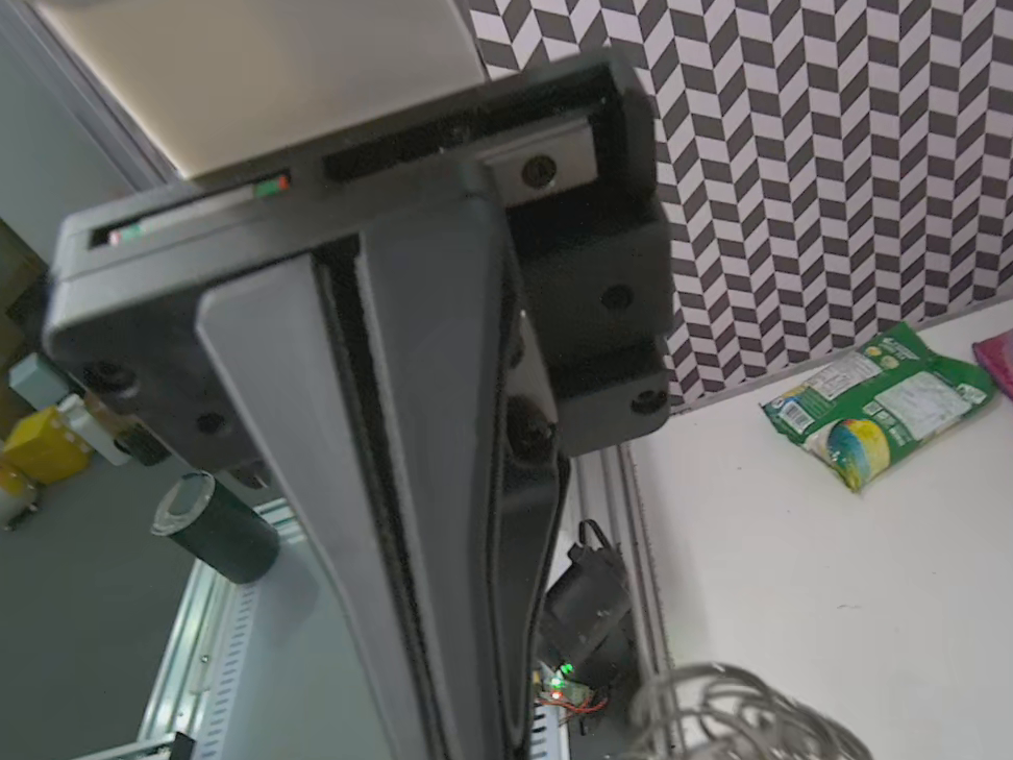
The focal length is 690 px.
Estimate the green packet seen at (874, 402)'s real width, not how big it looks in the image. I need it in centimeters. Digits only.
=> 15.0
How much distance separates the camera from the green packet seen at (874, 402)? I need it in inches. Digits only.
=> 25.3
